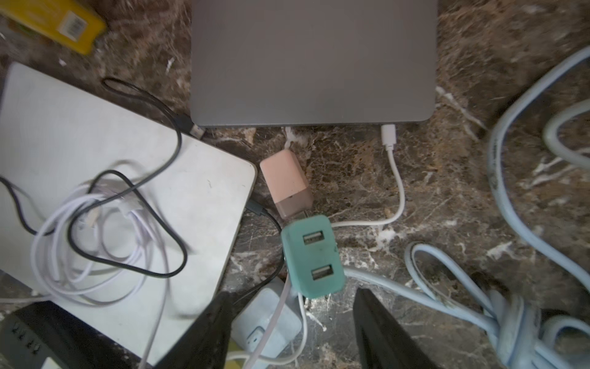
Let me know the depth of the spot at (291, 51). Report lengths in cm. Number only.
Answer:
18.1
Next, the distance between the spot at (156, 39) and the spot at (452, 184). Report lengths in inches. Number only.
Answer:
12.4
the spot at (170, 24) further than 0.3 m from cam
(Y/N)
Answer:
N
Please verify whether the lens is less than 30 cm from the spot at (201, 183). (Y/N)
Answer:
Y
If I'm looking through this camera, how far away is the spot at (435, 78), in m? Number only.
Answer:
0.164
